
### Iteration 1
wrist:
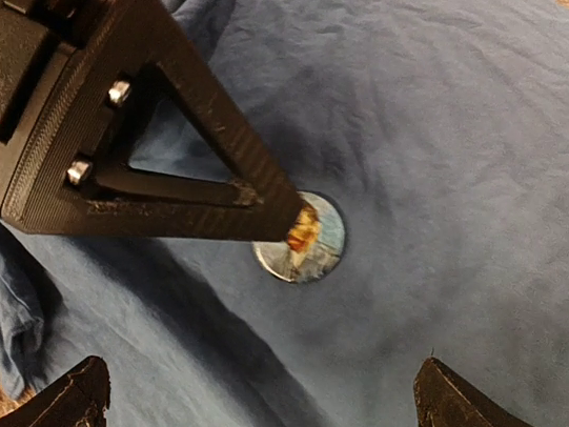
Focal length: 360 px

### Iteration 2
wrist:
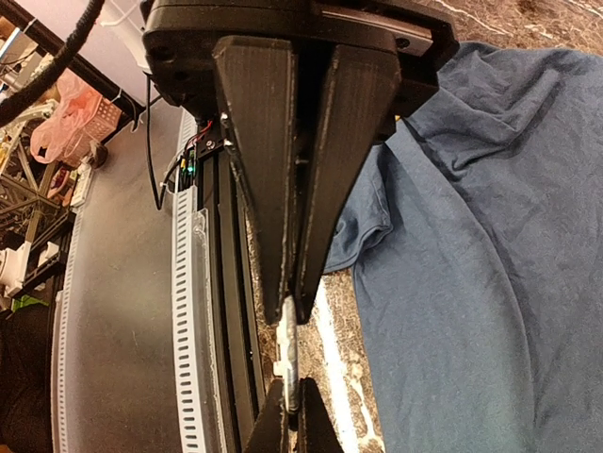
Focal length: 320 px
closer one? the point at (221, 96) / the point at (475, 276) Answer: the point at (221, 96)
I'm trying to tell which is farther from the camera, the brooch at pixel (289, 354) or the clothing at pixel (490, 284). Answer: the clothing
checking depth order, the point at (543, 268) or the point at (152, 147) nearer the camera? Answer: the point at (543, 268)
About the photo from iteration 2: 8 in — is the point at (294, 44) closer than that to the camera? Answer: yes
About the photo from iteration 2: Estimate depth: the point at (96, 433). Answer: 14.8 in
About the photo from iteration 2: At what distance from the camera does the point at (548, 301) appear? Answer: 8.0 in
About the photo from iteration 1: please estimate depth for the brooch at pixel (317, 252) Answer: 6.5 in
